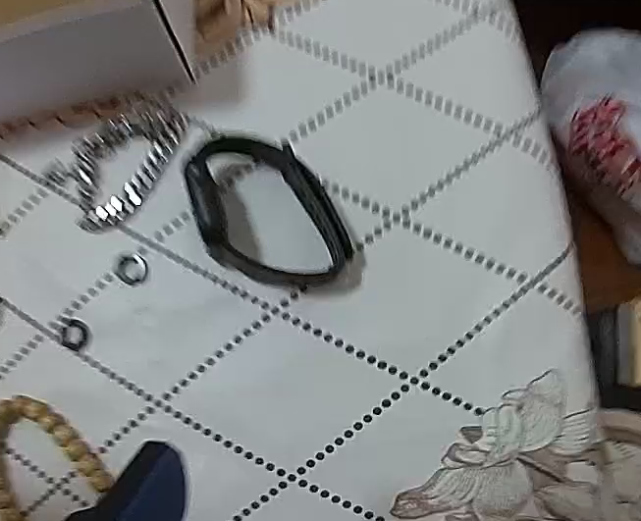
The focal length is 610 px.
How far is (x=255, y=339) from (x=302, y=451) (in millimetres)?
49

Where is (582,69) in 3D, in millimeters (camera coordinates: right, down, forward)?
(296, -226, 628)

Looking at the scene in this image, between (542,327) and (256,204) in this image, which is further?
(256,204)

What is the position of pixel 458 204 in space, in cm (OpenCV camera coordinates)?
(5.8, -2.4, 25.2)

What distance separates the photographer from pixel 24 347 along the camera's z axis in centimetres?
25.1

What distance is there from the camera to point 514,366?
0.767ft

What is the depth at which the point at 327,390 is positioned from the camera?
0.238 m

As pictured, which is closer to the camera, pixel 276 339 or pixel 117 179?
pixel 276 339

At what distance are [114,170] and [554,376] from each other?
0.213 meters

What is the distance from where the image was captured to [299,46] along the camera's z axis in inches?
10.80

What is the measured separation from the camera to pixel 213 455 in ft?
0.772

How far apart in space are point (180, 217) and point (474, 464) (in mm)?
161

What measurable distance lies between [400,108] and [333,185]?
0.155ft

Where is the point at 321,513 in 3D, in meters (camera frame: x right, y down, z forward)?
(-0.002, 0.100, 0.227)

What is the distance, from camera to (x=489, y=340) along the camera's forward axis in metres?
0.237

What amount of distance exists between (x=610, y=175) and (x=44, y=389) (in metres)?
0.524

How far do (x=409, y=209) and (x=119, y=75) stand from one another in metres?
0.144

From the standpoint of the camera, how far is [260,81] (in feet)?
0.890

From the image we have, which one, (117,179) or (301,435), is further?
(117,179)

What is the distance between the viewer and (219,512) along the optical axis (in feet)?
0.754

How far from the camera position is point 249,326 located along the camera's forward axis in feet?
0.808
